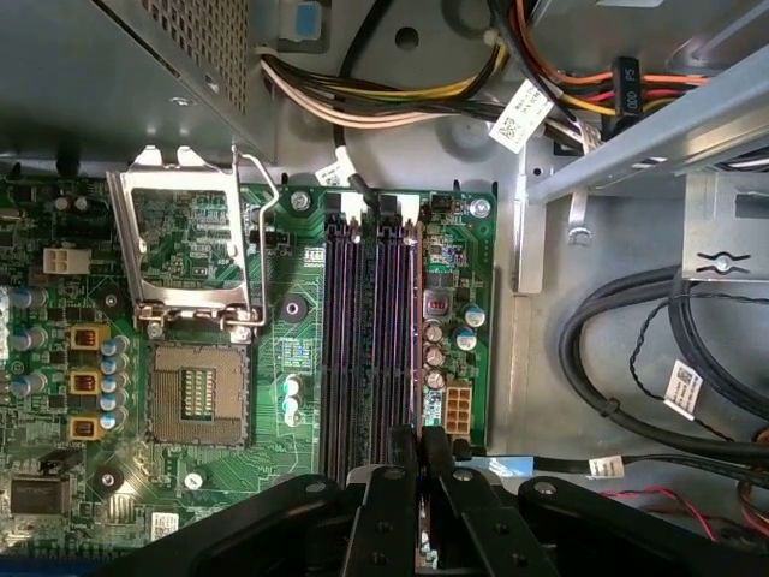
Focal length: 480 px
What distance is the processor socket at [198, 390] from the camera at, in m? 0.194 m
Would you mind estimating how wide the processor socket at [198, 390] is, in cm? 4.1 cm
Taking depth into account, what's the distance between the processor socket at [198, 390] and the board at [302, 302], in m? 0.056 m
